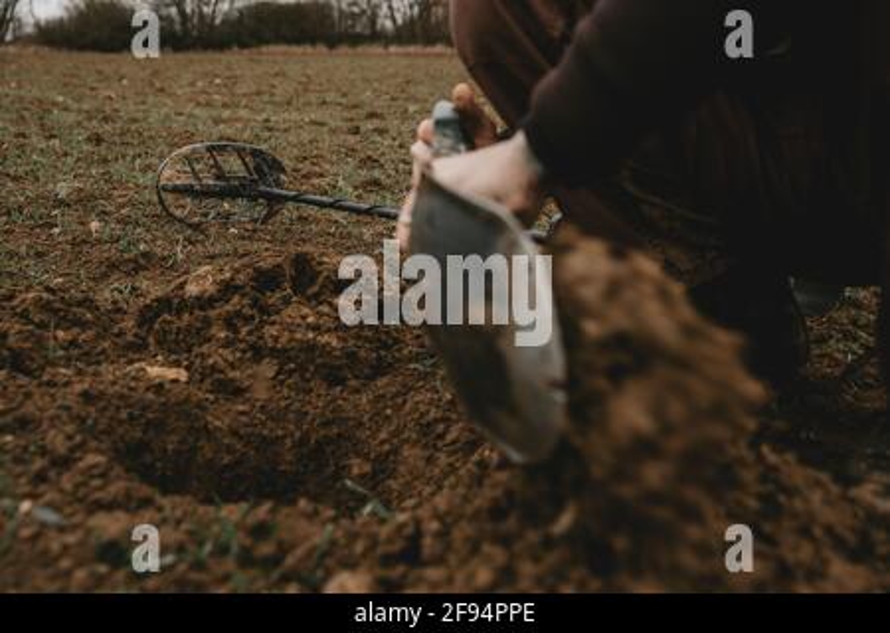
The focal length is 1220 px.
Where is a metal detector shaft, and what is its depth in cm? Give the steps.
Position in the image: (248, 182)
Edges: (161, 171), (548, 234)
Apparent size = sqrt((548 - 161)^2 + (234 - 171)^2) = 392 px
Actual size: about 74.0 cm
Depth = focal length * actual size / apparent size = 1220 * 74.0 / 392 = 230.3 cm
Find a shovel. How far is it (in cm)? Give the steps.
Position in the image: (493, 351)
Edges: (438, 105), (536, 461)
Apparent size = sqrt((536 - 438)^2 + (461 - 105)^2) = 369 px
Actual size: about 30.4 cm
Depth = focal length * actual size / apparent size = 1220 * 30.4 / 369 = 100.5 cm
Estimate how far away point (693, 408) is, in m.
0.901
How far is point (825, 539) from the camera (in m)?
1.065
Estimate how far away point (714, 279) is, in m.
1.423
